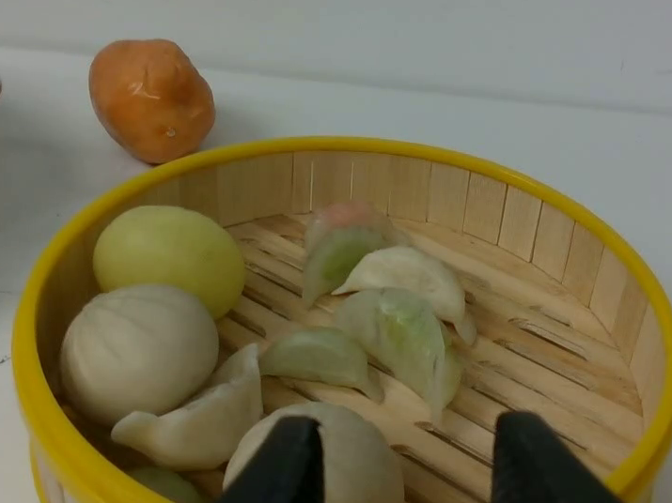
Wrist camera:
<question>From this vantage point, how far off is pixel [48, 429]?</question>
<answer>It's 236mm away.</answer>
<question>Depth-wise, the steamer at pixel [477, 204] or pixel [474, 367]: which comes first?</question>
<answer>Should be pixel [474, 367].</answer>
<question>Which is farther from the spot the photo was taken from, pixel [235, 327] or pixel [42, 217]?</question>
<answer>Pixel [42, 217] is further.</answer>
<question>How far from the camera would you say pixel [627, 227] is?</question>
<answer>451mm from the camera.</answer>
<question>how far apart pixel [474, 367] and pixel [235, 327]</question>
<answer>Approximately 95mm.</answer>
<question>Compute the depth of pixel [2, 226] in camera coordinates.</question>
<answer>Close to 436mm.</answer>
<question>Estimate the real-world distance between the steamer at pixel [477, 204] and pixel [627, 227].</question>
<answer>It's about 114mm.</answer>
